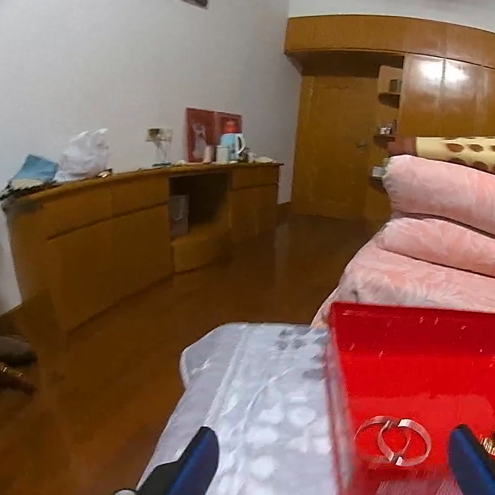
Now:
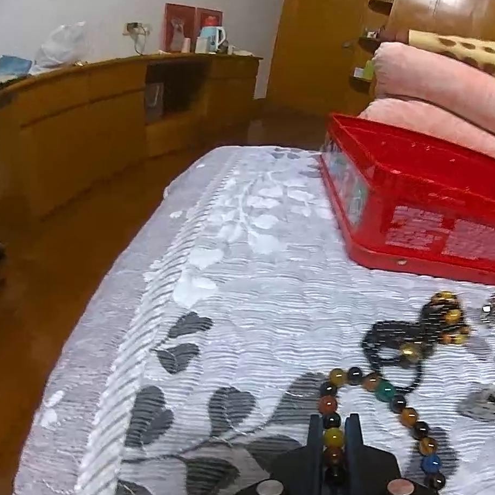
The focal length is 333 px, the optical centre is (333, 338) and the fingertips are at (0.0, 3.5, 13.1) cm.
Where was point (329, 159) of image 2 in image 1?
[332, 355]
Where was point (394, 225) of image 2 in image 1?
[379, 494]
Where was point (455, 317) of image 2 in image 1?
out of view
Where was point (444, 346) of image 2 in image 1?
out of view
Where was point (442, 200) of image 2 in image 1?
[423, 476]
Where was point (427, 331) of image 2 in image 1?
out of view
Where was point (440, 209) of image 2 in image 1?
[422, 478]
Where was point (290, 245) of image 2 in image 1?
out of view
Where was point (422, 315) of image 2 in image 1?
out of view
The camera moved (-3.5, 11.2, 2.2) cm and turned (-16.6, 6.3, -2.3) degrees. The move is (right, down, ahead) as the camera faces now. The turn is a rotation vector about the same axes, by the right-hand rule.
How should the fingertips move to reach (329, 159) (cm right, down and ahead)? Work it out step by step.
Same point in image 1: (332, 355)
Lens distortion: too large to triangulate
Depth by eye ≈ 29.6 cm
Right of the camera ≈ -0.4 cm
Down from the camera ≈ -17.8 cm
Offset = (right, down, depth) - fingertips = (-0.4, -17.8, 29.6) - (0.0, 3.5, 13.1) = (-0.4, -21.3, 16.5) cm
Between the fingers? no
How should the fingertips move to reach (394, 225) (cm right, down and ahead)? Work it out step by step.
Same point in image 1: (379, 494)
Lens distortion: too large to triangulate
Depth by eye ≈ 19.4 cm
Right of the camera ≈ 3.7 cm
Down from the camera ≈ -7.0 cm
Offset = (right, down, depth) - fingertips = (3.7, -7.0, 19.4) - (0.0, 3.5, 13.1) = (3.7, -10.5, 6.3) cm
Between the fingers? no
